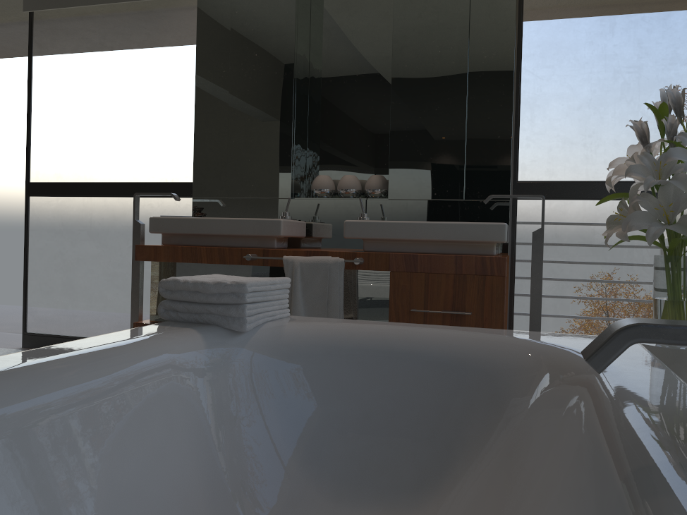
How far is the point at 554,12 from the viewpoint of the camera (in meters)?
8.42

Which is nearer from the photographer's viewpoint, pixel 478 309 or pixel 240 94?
pixel 478 309

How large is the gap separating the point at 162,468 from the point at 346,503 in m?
0.51

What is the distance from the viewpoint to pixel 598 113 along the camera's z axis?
5.33 m

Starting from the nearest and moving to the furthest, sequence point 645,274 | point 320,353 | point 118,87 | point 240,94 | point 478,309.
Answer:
point 320,353, point 478,309, point 240,94, point 645,274, point 118,87

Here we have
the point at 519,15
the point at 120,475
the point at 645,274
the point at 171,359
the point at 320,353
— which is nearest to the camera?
the point at 120,475

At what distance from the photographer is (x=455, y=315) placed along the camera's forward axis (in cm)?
276

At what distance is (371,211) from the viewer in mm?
3336

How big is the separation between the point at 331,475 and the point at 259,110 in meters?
2.32

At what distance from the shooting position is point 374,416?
1.77 metres

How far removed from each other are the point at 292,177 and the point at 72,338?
1.81 m

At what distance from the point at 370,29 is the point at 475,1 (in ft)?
2.10

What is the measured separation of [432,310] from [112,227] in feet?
14.7

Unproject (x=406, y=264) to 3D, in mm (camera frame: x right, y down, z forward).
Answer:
(284, 30, 2814)

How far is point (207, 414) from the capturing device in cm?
160

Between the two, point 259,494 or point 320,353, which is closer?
point 259,494

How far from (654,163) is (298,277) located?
1.56 metres

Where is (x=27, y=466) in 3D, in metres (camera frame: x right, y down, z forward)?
(-0.54, 0.36, 1.07)

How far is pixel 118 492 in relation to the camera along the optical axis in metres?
1.24

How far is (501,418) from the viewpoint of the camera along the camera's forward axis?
1588mm

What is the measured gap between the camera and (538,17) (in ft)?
27.6

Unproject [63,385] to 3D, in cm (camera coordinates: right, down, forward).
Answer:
(-54, 24, 120)

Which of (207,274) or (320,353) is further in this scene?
(207,274)
